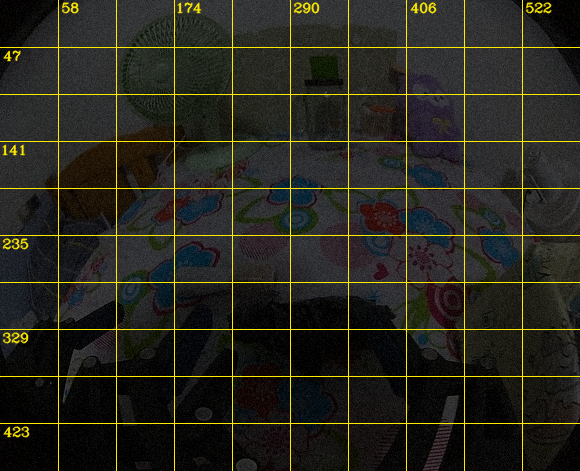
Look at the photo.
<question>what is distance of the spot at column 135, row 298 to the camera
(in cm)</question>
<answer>Close to 19.3 centimeters.</answer>
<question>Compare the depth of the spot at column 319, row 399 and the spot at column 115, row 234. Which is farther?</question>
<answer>The spot at column 115, row 234 is further away.</answer>
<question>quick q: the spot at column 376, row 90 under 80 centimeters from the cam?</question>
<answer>yes</answer>
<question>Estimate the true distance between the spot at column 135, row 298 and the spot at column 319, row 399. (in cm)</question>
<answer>I get 20.1 centimeters.</answer>
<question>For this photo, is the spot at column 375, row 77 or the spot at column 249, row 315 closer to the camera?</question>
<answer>The spot at column 249, row 315 is nearer.</answer>
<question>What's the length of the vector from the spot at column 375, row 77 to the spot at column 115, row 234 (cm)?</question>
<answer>61.5 centimeters or so.</answer>
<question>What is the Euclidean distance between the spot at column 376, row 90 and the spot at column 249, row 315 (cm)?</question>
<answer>About 54.1 centimeters, straight-line.</answer>
